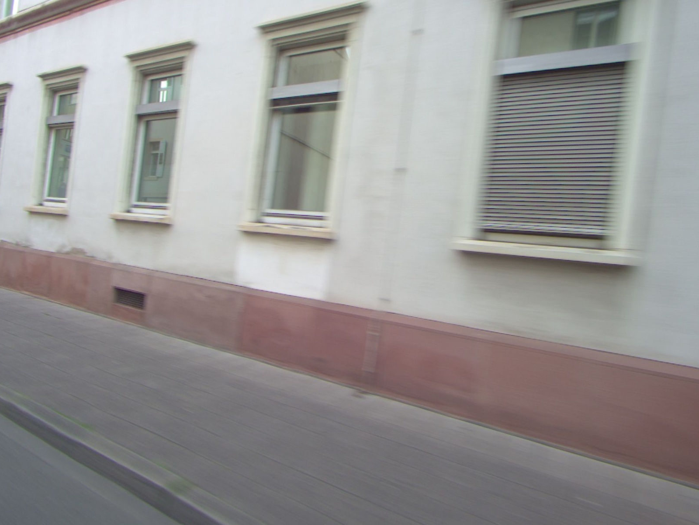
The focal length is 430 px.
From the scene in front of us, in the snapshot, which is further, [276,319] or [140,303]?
[140,303]

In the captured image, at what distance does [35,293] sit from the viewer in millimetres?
8334

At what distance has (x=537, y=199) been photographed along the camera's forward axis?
4271 mm

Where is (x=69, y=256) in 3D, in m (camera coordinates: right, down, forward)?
(-5.27, -0.11, 7.94)

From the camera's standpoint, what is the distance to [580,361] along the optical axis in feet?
12.6

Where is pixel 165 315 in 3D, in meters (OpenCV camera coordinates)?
(-2.80, 0.77, 6.44)

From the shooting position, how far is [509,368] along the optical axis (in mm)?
4089

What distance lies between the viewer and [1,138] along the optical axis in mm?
9532

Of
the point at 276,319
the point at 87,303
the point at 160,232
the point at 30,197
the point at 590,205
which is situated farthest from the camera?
the point at 30,197

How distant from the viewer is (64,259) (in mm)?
7893

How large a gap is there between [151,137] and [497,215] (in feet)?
20.9

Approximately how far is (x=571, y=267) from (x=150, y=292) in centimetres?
579

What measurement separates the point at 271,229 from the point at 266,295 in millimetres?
829

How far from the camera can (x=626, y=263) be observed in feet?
12.2

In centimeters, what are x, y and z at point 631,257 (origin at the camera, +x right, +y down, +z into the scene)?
(239, -4, 374)

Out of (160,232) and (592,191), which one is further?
(160,232)

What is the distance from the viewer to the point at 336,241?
5217mm

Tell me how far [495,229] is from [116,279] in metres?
6.01

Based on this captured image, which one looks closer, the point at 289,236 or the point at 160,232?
the point at 289,236

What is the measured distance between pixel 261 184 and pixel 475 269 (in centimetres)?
313

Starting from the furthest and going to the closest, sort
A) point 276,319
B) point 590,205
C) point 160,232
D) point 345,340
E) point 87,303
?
point 87,303 → point 160,232 → point 276,319 → point 345,340 → point 590,205

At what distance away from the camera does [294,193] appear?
882 cm

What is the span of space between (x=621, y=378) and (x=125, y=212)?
24.2 ft
